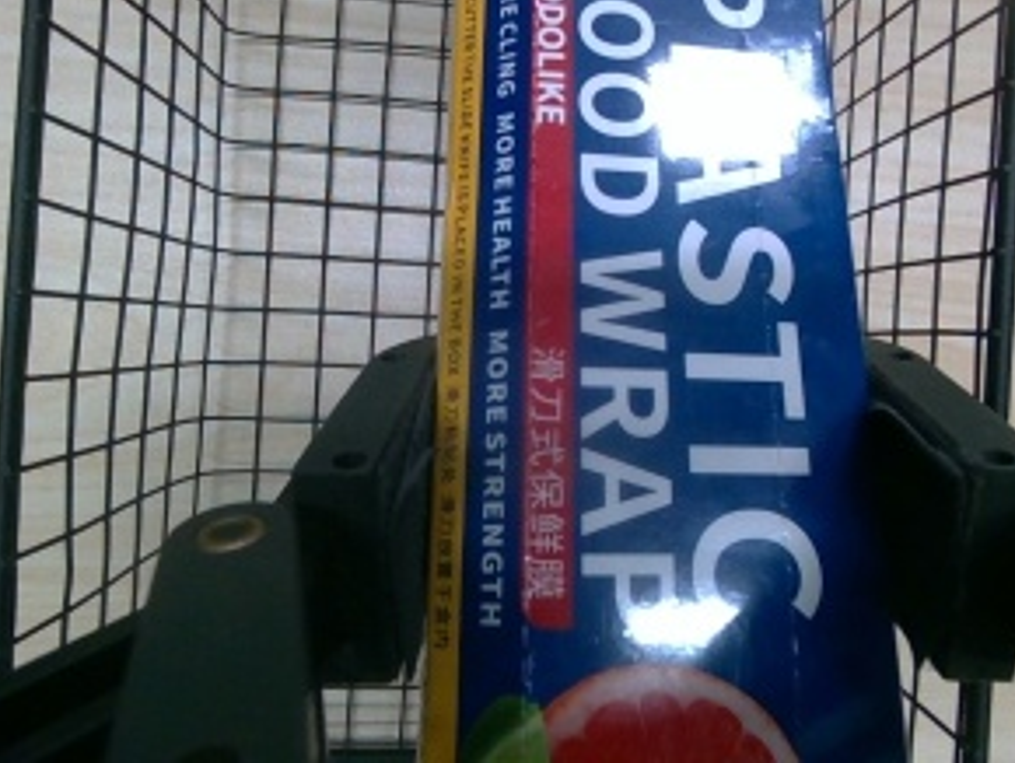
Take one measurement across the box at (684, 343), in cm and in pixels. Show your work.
Real span ≈ 4.6 cm
Opposite edges: (442, 343), (859, 343)
Apparent span = 859 − 442 = 417 px
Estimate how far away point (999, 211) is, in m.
0.120
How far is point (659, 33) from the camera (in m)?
0.092
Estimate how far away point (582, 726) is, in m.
0.071
